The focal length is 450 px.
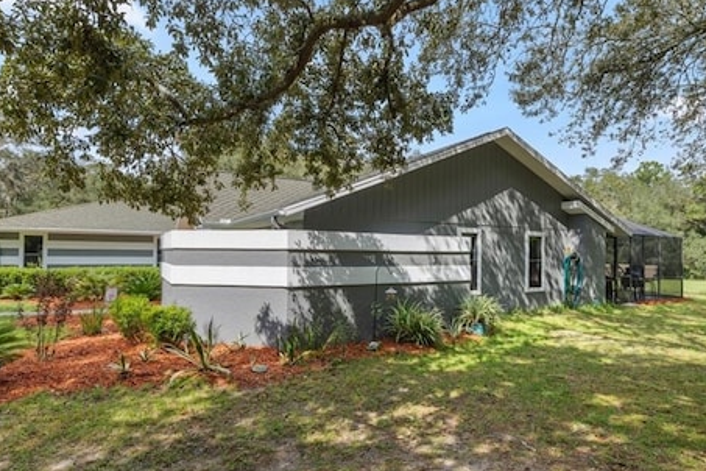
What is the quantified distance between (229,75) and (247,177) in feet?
5.51

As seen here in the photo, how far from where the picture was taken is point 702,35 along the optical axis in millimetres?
7193

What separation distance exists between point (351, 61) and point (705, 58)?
6.53 m

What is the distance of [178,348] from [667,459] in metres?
6.46

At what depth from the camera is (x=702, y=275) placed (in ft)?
97.1

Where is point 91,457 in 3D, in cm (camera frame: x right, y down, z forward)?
(-216, 185, 384)

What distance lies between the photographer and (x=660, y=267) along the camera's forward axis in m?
16.5

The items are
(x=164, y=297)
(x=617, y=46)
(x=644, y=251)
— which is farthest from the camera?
(x=644, y=251)

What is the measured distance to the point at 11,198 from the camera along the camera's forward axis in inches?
1224

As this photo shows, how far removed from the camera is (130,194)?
6608 mm

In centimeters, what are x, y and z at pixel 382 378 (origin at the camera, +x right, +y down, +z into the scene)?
(42, 196, 607)

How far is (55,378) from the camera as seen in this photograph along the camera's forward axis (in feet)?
19.5

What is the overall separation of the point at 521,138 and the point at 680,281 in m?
11.3

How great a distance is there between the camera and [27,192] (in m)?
31.7

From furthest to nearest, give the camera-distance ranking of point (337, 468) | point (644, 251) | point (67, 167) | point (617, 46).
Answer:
point (644, 251), point (617, 46), point (67, 167), point (337, 468)

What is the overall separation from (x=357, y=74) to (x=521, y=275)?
7901 mm

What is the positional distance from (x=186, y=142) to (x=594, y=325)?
31.5 feet

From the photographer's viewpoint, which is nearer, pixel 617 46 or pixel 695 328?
pixel 617 46

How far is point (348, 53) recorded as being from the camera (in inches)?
252

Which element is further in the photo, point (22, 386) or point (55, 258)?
point (55, 258)

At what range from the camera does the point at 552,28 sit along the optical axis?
779 centimetres

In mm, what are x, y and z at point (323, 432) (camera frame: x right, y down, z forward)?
(-271, 1880, 4248)
